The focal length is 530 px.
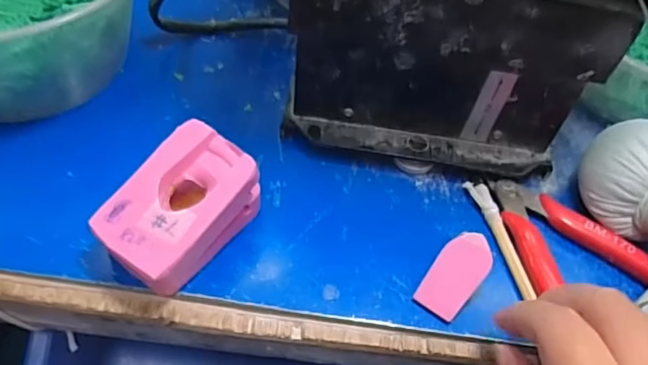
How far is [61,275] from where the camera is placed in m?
0.252

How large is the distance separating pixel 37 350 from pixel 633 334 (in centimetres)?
28.8

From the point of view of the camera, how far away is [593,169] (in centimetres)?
28.4

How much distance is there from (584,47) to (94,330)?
28.0 centimetres

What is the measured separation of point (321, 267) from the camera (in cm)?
26.9

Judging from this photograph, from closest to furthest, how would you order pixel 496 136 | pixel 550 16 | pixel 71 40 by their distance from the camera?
pixel 550 16 < pixel 71 40 < pixel 496 136

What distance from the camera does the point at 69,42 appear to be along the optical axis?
10.76 inches

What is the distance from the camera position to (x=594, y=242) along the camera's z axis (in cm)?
28.1

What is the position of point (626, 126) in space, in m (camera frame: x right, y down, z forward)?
(0.161, -0.030, 0.283)

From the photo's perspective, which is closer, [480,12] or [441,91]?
[480,12]

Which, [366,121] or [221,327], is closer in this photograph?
[221,327]

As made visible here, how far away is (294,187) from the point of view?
298 mm

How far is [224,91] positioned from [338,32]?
0.355 feet

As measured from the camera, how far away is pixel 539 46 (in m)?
0.251

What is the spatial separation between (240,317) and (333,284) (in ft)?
0.155

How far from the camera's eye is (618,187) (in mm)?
274

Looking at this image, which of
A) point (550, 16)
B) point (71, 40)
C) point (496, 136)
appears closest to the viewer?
point (550, 16)

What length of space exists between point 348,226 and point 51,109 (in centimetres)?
18.3

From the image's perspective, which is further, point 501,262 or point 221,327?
point 501,262

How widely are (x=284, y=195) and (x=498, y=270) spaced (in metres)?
0.120

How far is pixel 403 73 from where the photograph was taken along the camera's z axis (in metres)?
0.277

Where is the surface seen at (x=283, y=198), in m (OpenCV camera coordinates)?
(-0.022, 0.008, 0.292)

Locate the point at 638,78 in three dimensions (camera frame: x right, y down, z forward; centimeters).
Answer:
(18.6, -6.2, 31.6)
